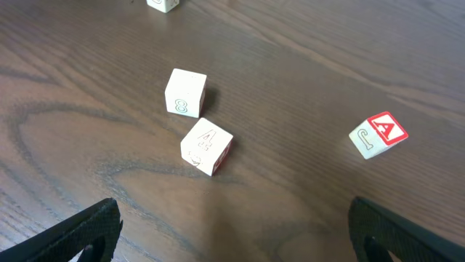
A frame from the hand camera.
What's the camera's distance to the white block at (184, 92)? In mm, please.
It's about 196 mm away.
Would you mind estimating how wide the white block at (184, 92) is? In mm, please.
About 32 mm across.
